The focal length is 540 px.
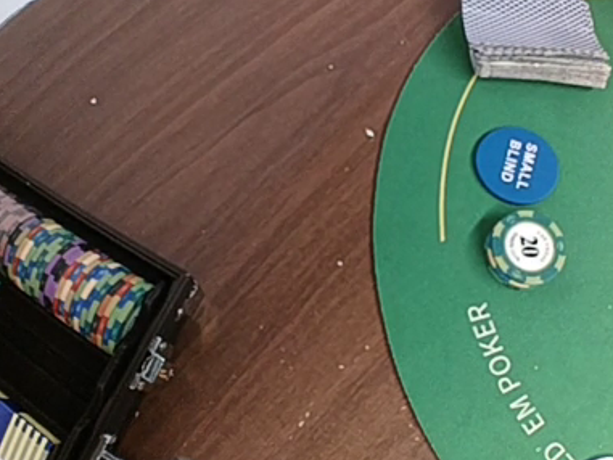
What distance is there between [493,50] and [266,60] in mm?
139

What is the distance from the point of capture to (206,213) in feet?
0.96

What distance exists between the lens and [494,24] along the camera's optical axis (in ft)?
0.97

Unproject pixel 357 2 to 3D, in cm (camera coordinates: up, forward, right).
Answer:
(15.3, 34.3, 3.1)

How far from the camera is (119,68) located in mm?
336

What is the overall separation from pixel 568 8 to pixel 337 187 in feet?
0.62

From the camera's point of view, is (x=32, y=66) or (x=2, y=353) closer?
(x=2, y=353)

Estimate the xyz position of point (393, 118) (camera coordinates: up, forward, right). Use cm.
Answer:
(6.4, 30.4, 4.9)

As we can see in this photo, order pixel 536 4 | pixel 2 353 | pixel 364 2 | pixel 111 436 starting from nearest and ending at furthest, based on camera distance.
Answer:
pixel 111 436, pixel 2 353, pixel 536 4, pixel 364 2

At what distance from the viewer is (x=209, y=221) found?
0.29 metres

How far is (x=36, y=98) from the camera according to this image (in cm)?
33.4

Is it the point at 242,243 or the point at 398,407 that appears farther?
the point at 242,243

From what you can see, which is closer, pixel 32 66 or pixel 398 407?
pixel 398 407

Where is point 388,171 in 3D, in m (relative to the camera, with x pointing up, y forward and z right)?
(0.032, 0.291, 0.045)

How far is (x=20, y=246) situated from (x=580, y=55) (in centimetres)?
32.6

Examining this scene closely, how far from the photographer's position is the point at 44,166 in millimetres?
312

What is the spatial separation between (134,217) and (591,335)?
0.25 metres

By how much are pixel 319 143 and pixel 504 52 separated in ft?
0.39

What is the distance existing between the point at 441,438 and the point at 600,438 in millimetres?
83

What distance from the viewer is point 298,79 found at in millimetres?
321

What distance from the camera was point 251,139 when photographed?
30.7 centimetres

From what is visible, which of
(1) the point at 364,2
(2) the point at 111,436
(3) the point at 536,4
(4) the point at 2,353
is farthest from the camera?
(1) the point at 364,2

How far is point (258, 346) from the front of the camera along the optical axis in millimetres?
264
